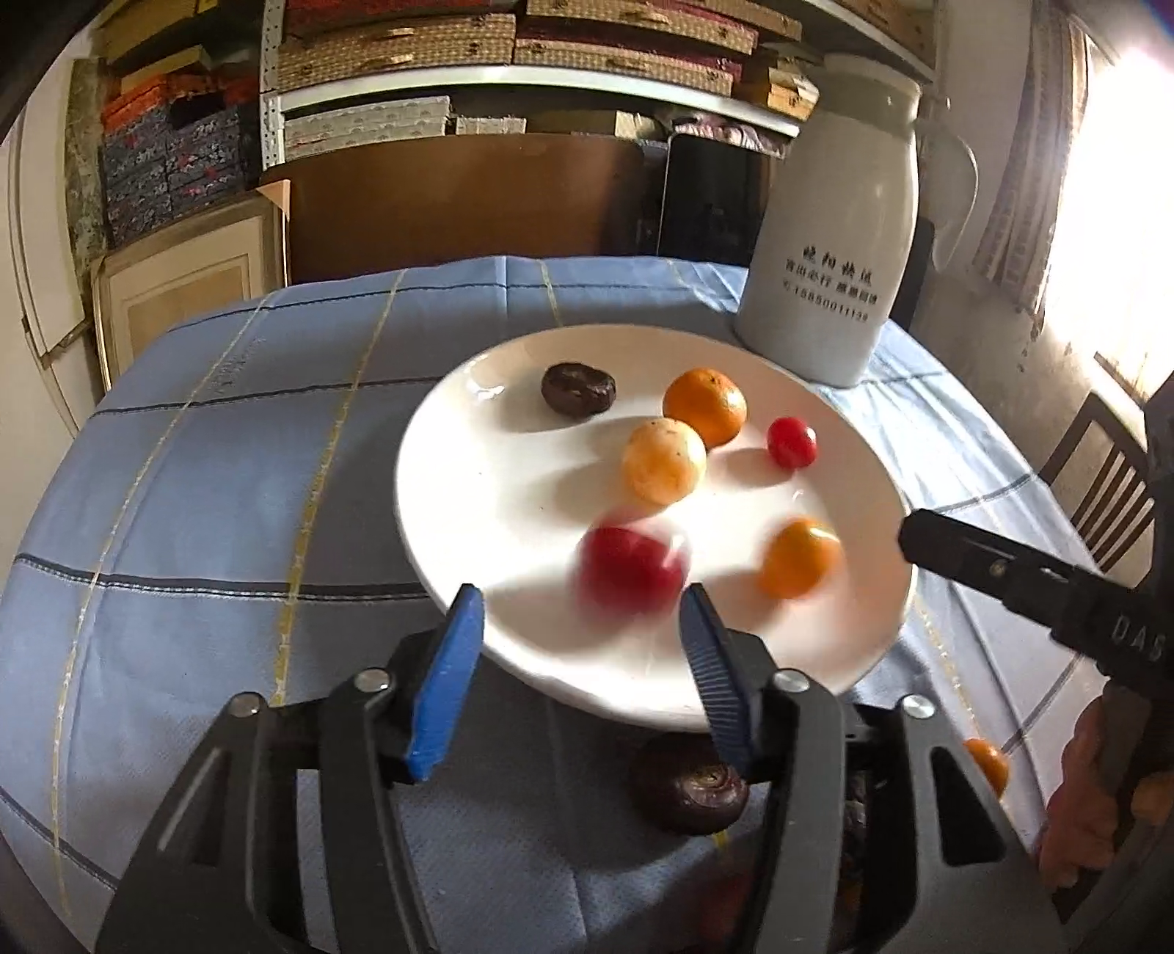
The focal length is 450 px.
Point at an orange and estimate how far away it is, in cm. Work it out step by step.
Location: (703, 398)
Edge pixels: (675, 380), (740, 431)
Apparent size = √((740 − 675)² + (431 − 380)²) = 83 px
True size ≈ 4.5 cm
Distance = focal length × true size ÷ apparent size = 450 × 4.5 ÷ 83 = 24.4 cm
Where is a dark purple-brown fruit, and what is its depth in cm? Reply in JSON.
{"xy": [682, 789], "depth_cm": 11.4}
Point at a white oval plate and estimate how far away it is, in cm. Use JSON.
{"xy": [499, 481], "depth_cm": 22.0}
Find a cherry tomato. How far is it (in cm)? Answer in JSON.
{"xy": [792, 445], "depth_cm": 23.7}
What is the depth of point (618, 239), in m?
0.987
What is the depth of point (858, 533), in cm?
20.6
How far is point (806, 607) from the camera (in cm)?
18.2
